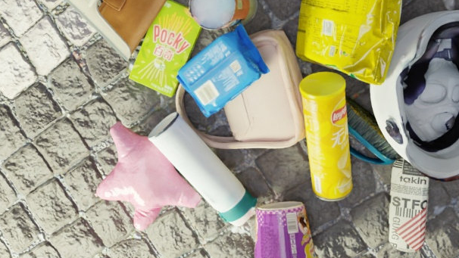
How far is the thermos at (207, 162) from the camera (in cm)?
119.3
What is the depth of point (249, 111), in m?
1.139
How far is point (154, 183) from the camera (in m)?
1.187
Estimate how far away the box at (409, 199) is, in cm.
116.3
